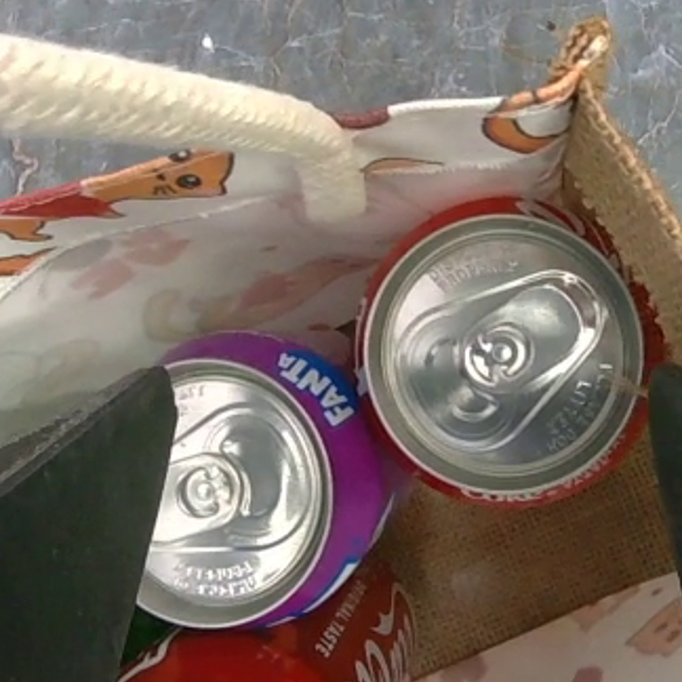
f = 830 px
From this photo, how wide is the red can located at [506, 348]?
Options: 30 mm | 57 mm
57 mm
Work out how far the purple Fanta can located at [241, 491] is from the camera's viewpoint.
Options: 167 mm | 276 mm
167 mm
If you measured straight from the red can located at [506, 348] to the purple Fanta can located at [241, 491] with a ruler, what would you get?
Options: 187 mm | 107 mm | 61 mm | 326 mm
61 mm
